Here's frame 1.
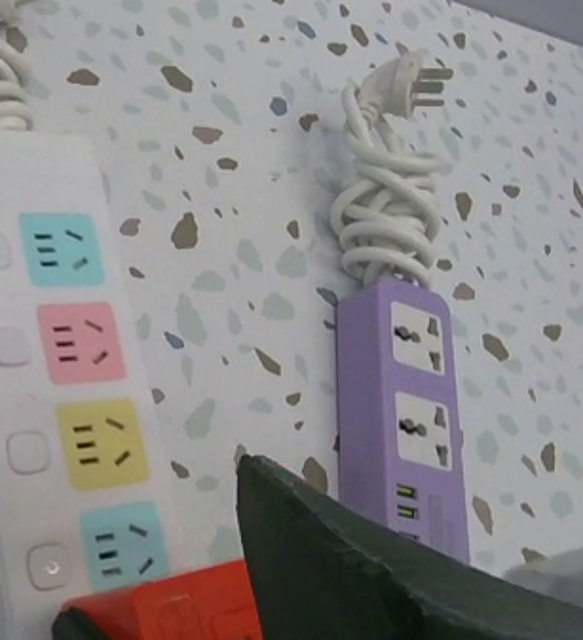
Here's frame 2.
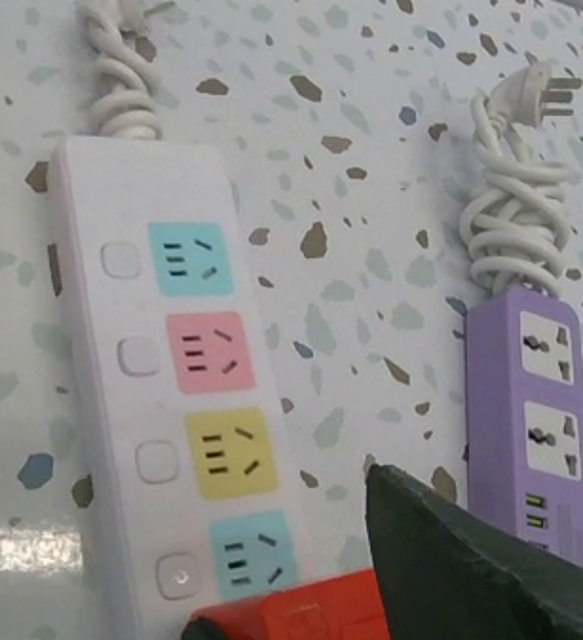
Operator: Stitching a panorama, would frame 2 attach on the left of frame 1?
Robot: yes
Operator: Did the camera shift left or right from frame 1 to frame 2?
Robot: left
